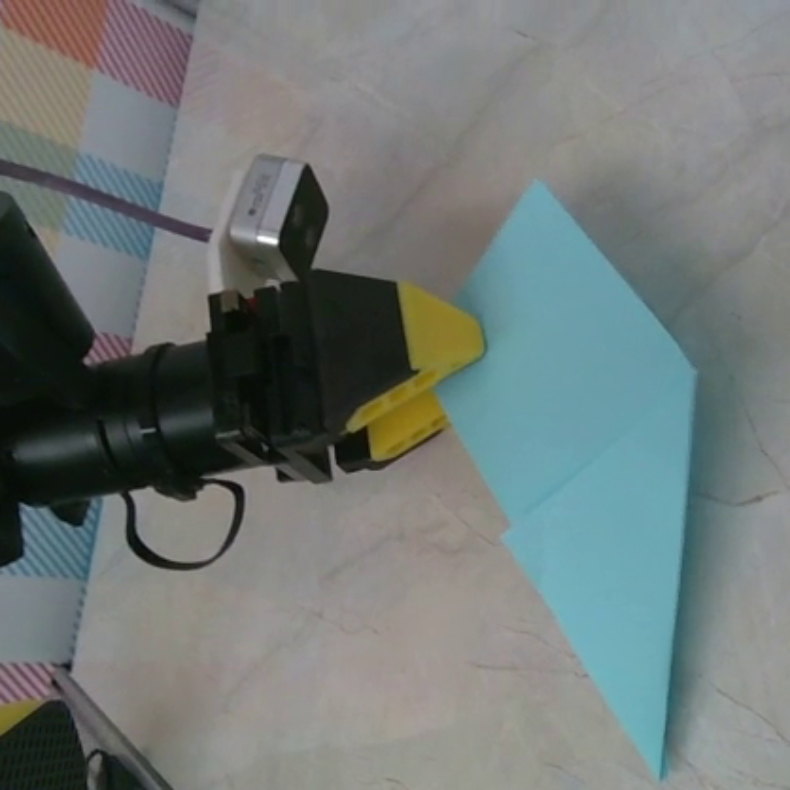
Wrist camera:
- L/R offset from the jaws to the paper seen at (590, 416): 5.4 cm to the right
- forward end effector travel left to the paper: 17.1 cm
